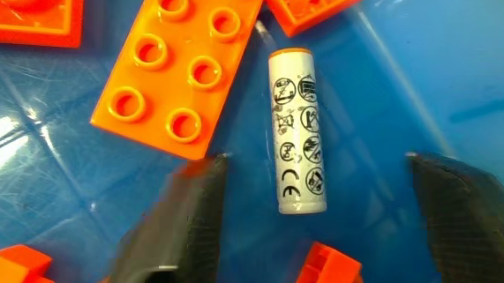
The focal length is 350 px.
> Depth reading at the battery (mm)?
103 millimeters from the camera.
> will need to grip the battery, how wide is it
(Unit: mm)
About 13 millimeters, judging by the image.
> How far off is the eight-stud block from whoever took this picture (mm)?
Its depth is about 93 millimeters.
